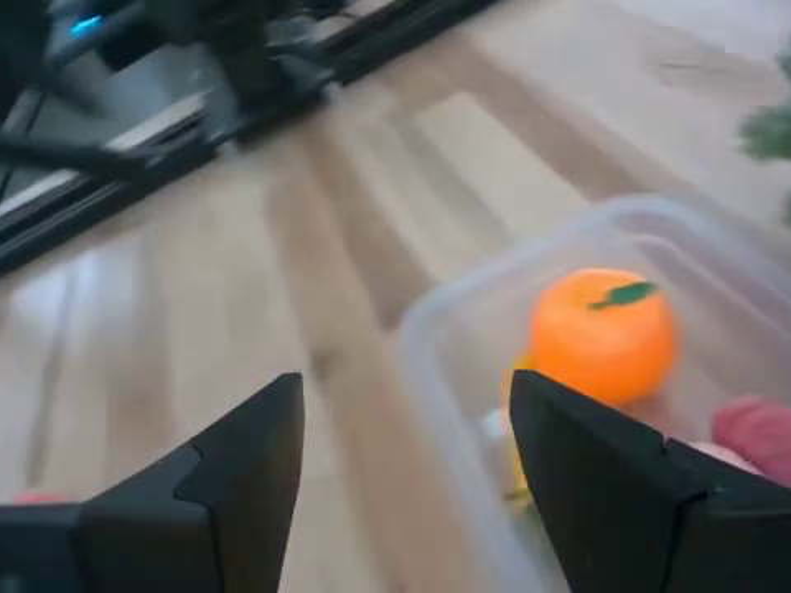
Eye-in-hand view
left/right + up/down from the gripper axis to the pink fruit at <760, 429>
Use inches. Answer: Right: 4.6 inches; down: 1.7 inches.
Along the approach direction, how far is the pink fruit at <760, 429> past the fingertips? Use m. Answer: 0.048 metres.
